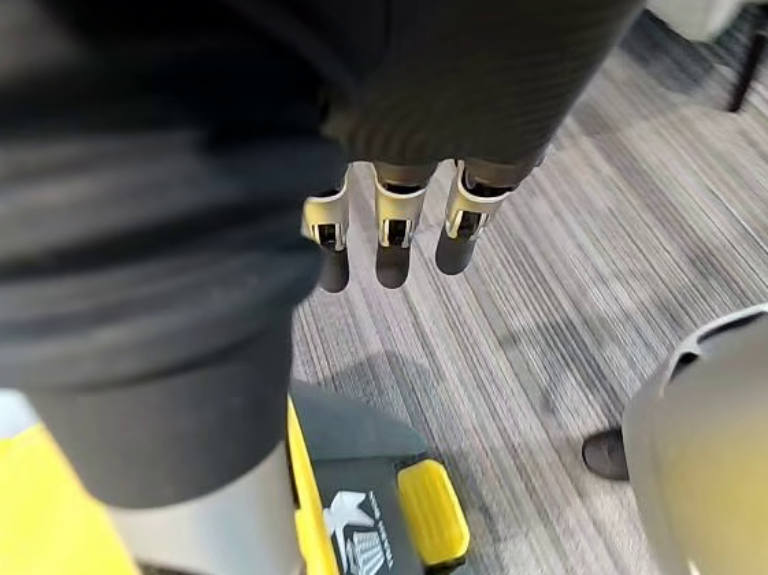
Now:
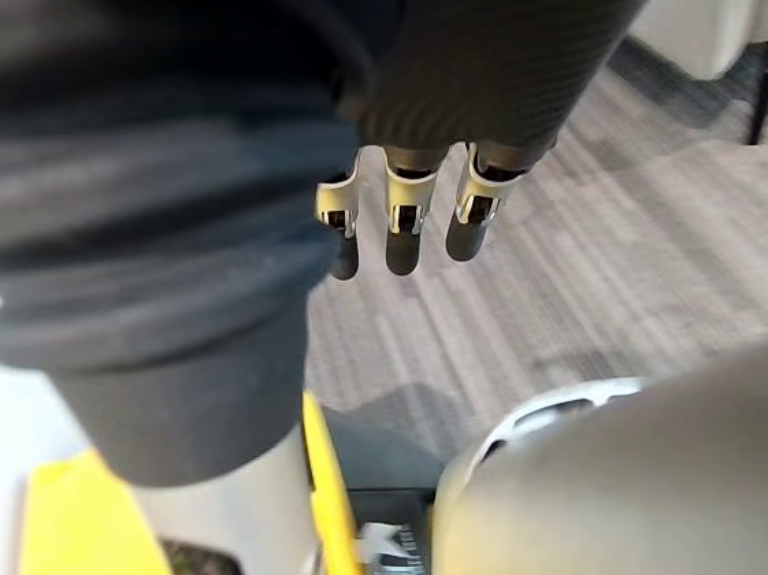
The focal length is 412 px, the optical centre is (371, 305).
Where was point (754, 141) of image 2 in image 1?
[735, 109]
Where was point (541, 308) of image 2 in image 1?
[515, 275]
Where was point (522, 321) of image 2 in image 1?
[495, 288]
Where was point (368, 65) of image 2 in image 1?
on the gripper
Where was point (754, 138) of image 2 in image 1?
[736, 106]
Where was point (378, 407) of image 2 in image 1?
[349, 374]
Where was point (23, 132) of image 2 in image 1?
on the gripper
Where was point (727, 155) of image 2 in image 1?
[707, 122]
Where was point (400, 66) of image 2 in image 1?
on the gripper
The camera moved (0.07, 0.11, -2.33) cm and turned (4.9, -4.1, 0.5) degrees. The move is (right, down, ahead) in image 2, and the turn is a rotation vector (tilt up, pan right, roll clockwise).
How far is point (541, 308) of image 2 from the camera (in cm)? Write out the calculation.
Match in image 1: (515, 275)
Lens distortion: small
Corrected for the turn = (515, 275) rotated by (-4.9, 4.1, -0.5) degrees = (548, 309)
Disparity in x = 548 − 541 = 7 px, too small to triangulate
Depth ≈ 62.9 cm
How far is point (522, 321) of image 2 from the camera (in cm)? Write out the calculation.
Match in image 1: (495, 288)
Lens distortion: small
Corrected for the turn = (495, 288) rotated by (-4.9, 4.1, -0.5) degrees = (528, 322)
Disparity in x = 528 − 522 = 6 px, too small to triangulate
Depth ≈ 63.8 cm
